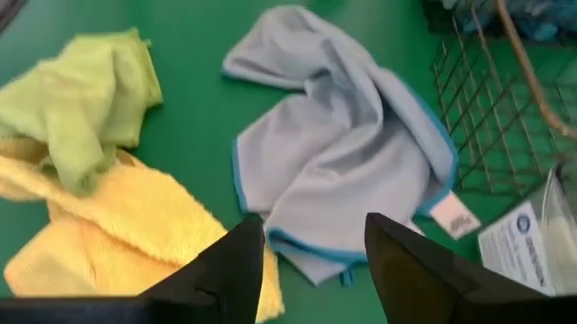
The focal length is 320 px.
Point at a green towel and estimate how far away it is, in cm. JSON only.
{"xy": [73, 95], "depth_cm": 22.1}
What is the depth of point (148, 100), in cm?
31.4
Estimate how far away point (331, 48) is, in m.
0.298
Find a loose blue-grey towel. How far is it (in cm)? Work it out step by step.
Pixel: (343, 150)
Edge pixels: (258, 214), (396, 75)
Size in the image = sqrt((396 - 258)^2 + (214 - 75)^2) = 196 px
Real size: about 17.5 cm
Distance = focal length * real size / size in the image = 320 * 17.5 / 196 = 28.6 cm
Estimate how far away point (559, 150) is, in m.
0.338
